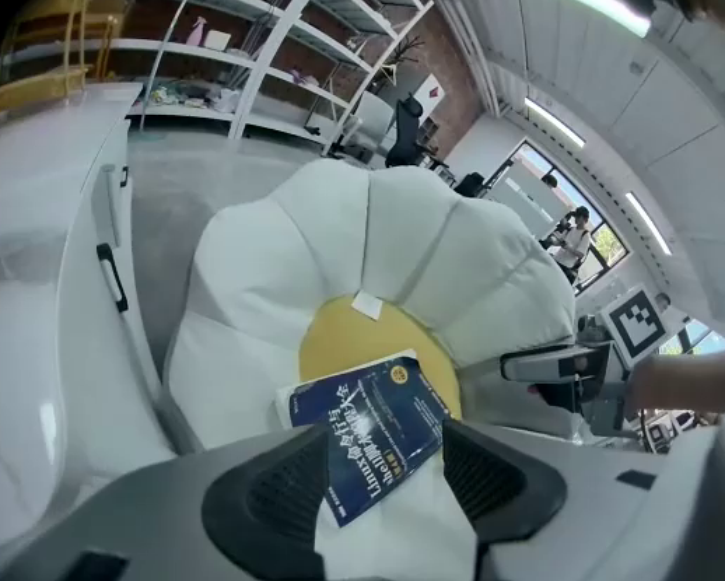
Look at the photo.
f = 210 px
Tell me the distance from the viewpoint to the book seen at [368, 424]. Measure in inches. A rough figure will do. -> approximately 10 in
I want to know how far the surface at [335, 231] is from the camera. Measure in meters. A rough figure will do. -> approximately 0.39 m
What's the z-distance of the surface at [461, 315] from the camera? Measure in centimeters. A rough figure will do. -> approximately 50 cm
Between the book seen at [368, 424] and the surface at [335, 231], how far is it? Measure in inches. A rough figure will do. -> approximately 13 in
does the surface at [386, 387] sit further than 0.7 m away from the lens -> no
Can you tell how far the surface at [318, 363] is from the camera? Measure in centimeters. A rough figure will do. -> approximately 32 cm
